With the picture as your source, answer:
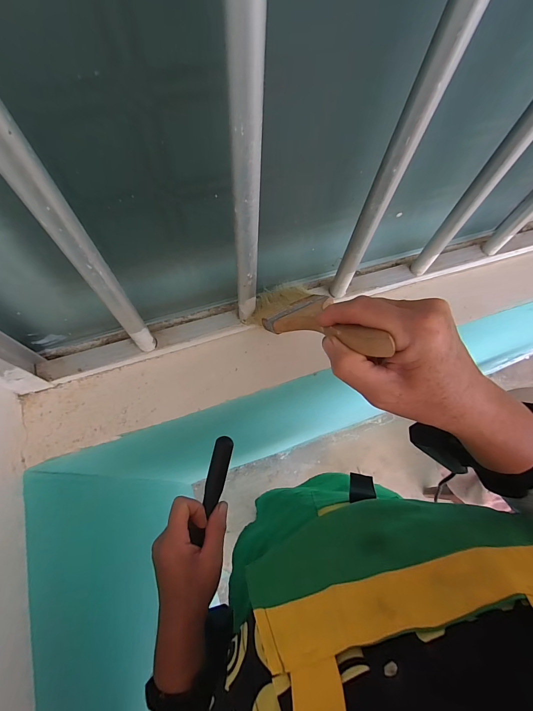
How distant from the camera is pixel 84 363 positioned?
33.1 centimetres

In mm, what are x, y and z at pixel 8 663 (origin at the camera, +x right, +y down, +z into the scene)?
(-191, 228, 228)

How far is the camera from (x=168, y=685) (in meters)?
0.28

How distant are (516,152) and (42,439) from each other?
1.656 feet

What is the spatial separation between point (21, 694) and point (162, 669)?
110 mm

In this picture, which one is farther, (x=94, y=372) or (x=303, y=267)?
(x=303, y=267)

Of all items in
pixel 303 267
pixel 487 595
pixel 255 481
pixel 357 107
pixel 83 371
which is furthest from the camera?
pixel 255 481

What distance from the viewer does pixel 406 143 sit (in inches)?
8.28

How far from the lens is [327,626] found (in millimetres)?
204

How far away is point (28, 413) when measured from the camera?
0.32m

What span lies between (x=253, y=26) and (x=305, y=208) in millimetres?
158

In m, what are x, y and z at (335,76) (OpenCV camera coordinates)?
(0.049, -0.196, 0.218)

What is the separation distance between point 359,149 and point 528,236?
35.4cm

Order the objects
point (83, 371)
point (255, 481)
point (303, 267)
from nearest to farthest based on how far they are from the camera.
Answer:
point (83, 371) < point (303, 267) < point (255, 481)

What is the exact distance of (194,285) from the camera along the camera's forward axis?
329 millimetres

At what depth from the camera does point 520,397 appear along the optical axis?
78.0cm

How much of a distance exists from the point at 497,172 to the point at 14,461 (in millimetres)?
521

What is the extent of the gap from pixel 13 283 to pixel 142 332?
10.7 cm

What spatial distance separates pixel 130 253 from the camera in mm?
260

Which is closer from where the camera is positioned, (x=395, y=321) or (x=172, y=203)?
(x=395, y=321)

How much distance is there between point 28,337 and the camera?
0.31 metres

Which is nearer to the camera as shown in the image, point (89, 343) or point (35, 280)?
point (35, 280)

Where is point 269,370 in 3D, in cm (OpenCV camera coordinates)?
(0.3, 1.7, 35.0)
